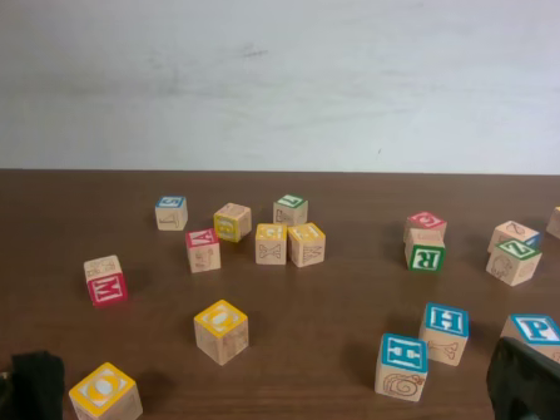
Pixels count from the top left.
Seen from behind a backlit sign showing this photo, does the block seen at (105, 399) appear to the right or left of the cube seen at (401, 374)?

Right.

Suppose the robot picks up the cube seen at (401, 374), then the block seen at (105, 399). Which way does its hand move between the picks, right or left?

Left.

